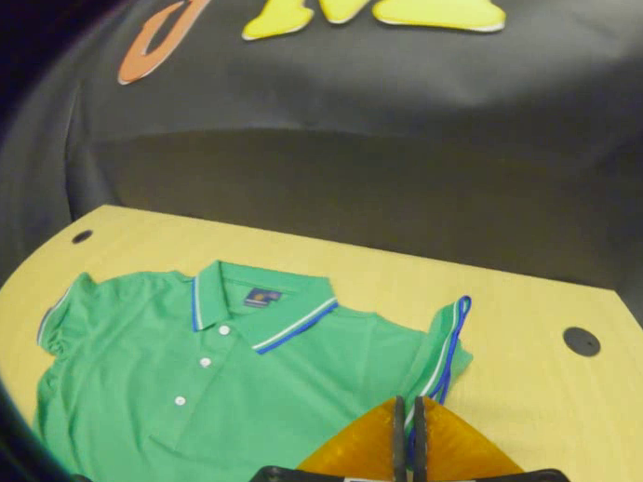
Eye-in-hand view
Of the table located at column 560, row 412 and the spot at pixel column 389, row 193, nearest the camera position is the table located at column 560, row 412.
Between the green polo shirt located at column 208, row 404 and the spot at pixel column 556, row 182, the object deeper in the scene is the spot at pixel column 556, row 182.
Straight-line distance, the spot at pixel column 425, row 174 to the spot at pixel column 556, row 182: 15.8 cm.
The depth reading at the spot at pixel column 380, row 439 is 8.8 cm.
